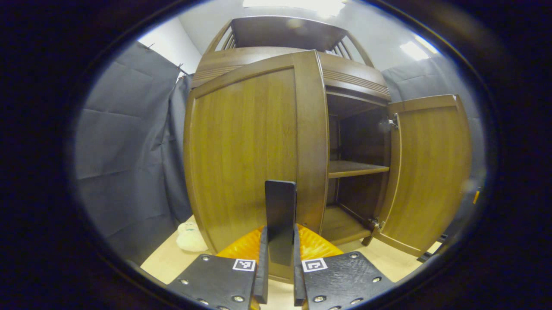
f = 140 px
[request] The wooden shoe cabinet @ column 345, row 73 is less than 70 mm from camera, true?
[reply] Nope.
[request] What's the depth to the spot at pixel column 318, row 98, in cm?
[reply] 11.7
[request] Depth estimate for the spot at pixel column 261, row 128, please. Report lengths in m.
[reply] 0.153
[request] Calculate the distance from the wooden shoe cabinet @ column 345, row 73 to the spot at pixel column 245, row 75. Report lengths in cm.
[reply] 16.3
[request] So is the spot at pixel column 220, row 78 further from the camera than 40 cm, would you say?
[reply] Nope.
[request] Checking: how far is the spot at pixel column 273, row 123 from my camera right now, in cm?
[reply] 14.8
